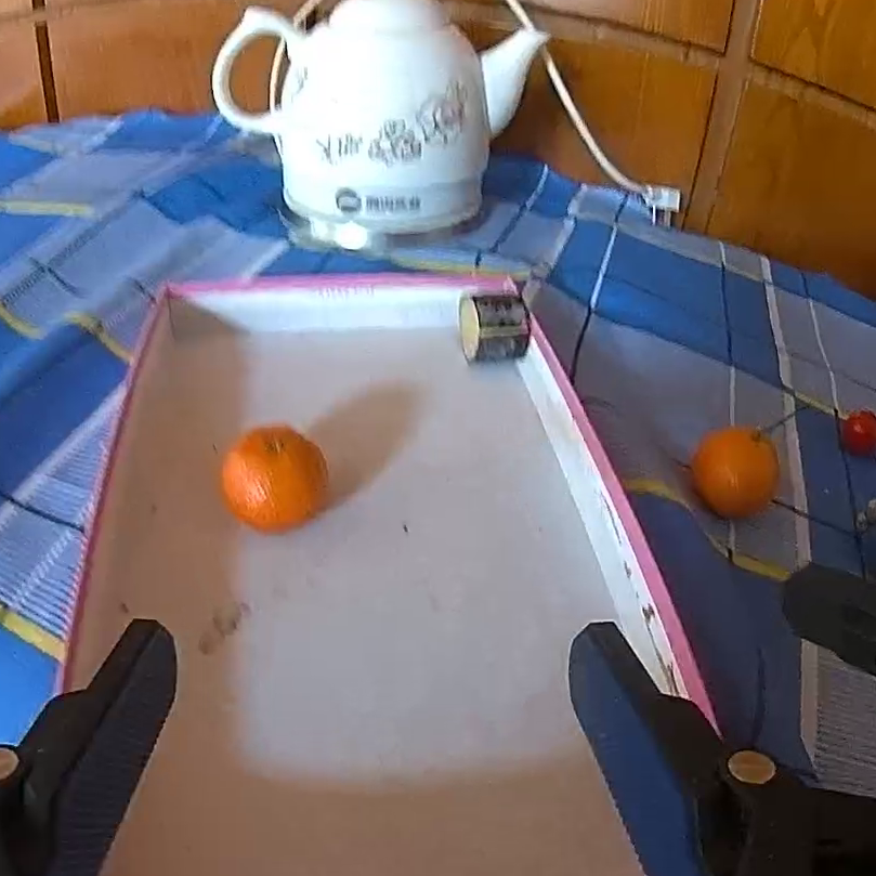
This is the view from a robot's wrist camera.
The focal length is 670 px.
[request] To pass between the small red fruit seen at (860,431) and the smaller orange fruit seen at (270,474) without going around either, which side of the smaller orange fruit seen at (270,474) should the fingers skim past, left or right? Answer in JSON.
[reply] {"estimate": "right"}
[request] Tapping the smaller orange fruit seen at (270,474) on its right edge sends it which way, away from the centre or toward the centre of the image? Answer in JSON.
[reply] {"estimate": "away from the centre"}
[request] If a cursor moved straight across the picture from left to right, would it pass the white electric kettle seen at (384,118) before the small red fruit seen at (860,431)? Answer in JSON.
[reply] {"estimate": "yes"}
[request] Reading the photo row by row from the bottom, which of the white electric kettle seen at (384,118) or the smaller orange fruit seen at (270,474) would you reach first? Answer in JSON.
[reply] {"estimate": "the smaller orange fruit"}
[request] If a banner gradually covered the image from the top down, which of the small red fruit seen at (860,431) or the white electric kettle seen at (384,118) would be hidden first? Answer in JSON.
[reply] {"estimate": "the white electric kettle"}
